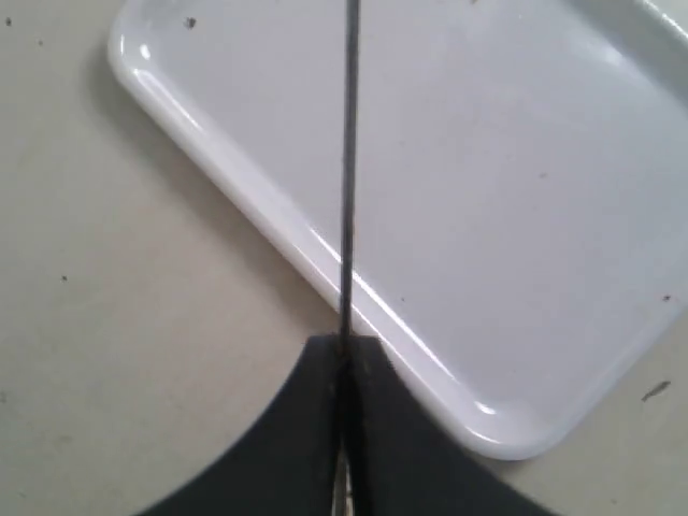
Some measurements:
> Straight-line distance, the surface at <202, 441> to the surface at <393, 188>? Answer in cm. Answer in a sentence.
The distance separating the surface at <202, 441> and the surface at <393, 188> is roughly 12.9 centimeters.
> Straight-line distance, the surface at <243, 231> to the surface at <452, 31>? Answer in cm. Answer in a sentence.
The distance separating the surface at <243, 231> and the surface at <452, 31> is roughly 13.1 centimeters.
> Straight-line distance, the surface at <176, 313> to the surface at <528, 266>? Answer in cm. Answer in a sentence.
The distance separating the surface at <176, 313> and the surface at <528, 266> is roughly 14.8 centimeters.
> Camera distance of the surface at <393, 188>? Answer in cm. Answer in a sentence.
The photo places the surface at <393, 188> at a depth of 22.9 centimeters.
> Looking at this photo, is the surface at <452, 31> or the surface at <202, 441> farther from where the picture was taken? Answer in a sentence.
Of the surface at <452, 31> and the surface at <202, 441>, the more distant from the viewpoint is the surface at <452, 31>.
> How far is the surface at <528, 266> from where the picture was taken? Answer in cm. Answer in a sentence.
The depth of the surface at <528, 266> is 22.4 centimeters.
